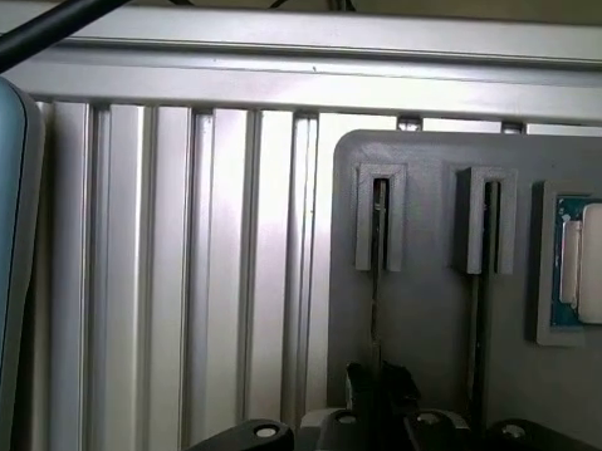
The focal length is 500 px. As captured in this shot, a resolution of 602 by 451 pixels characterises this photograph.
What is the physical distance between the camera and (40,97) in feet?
0.659

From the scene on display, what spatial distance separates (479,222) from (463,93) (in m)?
0.057

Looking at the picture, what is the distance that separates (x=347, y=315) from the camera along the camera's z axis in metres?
0.183

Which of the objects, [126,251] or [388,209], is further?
[126,251]

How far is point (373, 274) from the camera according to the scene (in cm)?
18.1

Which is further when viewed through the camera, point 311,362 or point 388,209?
point 311,362

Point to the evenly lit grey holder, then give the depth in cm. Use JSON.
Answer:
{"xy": [429, 315], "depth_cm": 17.9}

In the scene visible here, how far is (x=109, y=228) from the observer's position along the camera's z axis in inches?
7.84

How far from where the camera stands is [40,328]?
0.202 meters

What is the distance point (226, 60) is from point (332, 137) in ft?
0.167

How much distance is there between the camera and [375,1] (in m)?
1.023

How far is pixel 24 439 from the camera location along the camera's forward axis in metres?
0.202

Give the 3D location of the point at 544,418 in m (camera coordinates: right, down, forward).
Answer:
(0.091, 0.072, 0.174)

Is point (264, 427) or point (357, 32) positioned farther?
point (357, 32)

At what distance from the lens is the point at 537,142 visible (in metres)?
0.176

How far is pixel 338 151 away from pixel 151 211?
0.077 meters

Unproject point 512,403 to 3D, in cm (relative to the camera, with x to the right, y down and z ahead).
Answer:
(7.9, 6.6, 17.5)

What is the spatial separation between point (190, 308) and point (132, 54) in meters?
0.102
